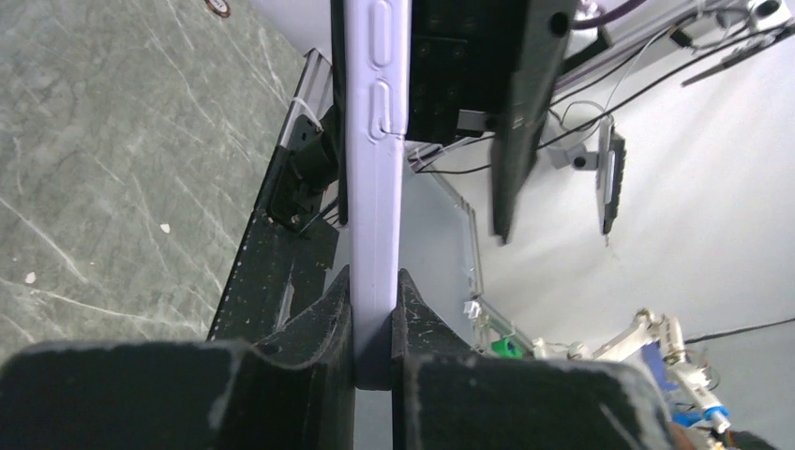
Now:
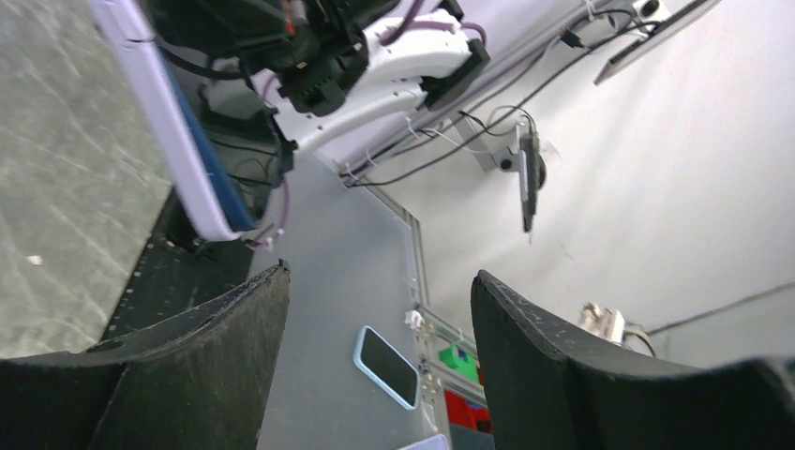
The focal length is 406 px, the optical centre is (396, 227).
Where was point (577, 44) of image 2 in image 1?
[689, 45]
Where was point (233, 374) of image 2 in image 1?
on the gripper
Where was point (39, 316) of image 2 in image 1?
[171, 282]
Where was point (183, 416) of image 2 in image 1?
on the gripper
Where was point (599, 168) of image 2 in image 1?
[664, 171]
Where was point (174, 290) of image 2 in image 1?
[275, 265]
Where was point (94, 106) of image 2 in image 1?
[205, 79]
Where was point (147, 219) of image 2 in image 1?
[251, 194]
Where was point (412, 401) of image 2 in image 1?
hidden
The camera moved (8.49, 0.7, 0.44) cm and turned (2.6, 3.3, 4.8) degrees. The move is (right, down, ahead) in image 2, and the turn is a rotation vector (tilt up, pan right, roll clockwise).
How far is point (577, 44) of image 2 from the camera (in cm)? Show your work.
Match in image 1: (689, 45)
Lens distortion: small
Corrected for the turn = (689, 45) rotated by (-2.6, -3.3, -4.8) degrees = (635, 51)
Shift in x = 635 − 577 = 58 px
Pixels from centre = 635 − 396 = 239 px
Depth = (focal length × move right − pixels from centre × move ahead) / shift = (406 × 8.49 − 239 × 0.44) / 58 = (3446.94 − 105.16) / 58 = 3341.78 / 58 = 57.6 cm
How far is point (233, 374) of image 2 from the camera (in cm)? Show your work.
Match in image 1: it moves with the camera, so can't triangulate
Depth by eye ≈ 9.8 cm
